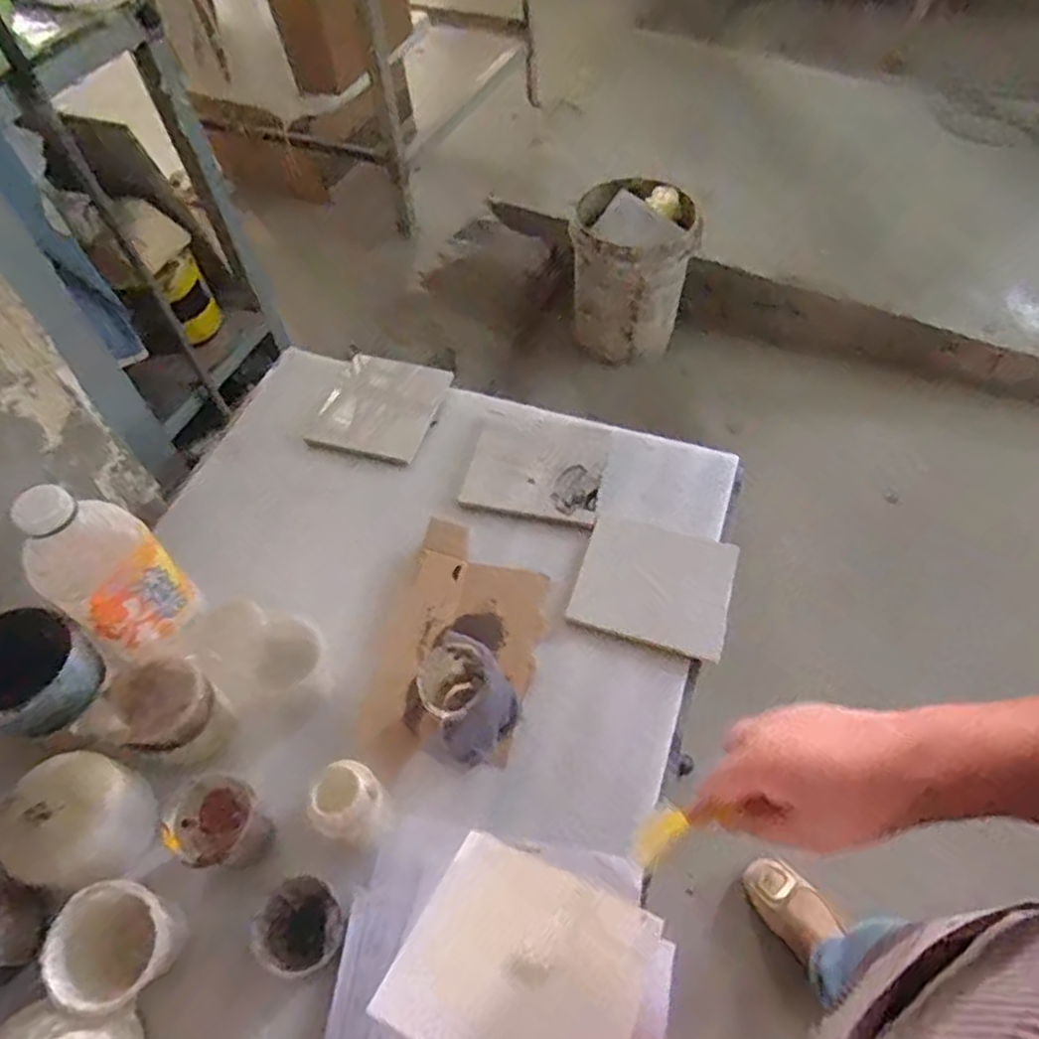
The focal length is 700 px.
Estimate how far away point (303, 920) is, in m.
0.514
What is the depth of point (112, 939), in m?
0.483
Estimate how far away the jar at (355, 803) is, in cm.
56.9
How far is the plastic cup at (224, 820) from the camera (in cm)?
56.2
